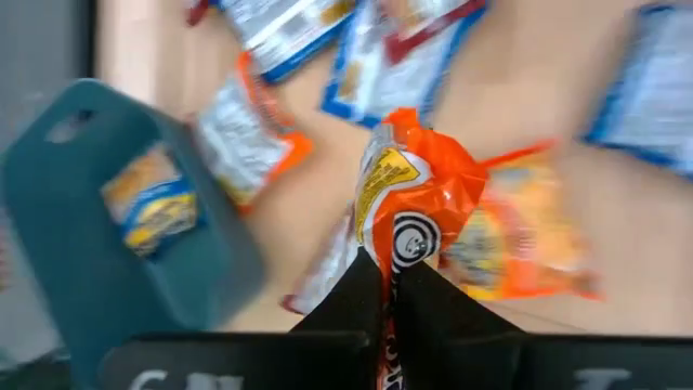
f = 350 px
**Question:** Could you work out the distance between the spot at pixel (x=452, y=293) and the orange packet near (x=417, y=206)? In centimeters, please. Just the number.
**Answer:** 2.7

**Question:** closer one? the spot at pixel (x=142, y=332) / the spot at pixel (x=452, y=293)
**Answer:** spot at pixel (x=452, y=293)

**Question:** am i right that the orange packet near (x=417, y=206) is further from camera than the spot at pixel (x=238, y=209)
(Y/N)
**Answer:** N.

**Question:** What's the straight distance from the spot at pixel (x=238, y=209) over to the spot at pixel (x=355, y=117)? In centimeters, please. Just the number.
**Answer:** 16.6

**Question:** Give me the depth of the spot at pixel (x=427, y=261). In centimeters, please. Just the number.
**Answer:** 9.5

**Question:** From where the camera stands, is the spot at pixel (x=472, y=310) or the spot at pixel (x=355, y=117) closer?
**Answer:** spot at pixel (x=472, y=310)

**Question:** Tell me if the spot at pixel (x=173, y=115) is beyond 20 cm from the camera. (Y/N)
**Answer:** Y.

